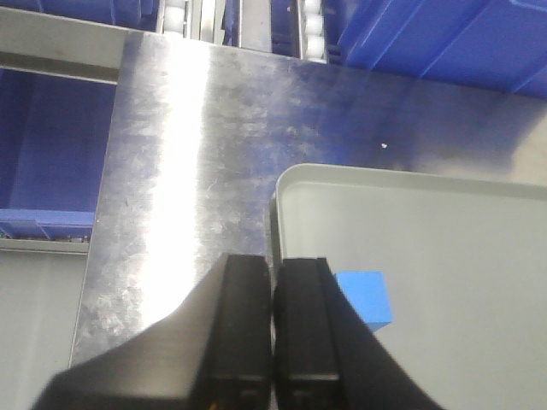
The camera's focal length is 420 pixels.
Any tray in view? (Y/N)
Y.
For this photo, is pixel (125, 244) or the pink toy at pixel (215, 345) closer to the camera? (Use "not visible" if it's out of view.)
not visible
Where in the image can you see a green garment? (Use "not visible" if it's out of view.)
not visible
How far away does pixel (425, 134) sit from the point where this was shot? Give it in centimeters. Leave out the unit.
46.0
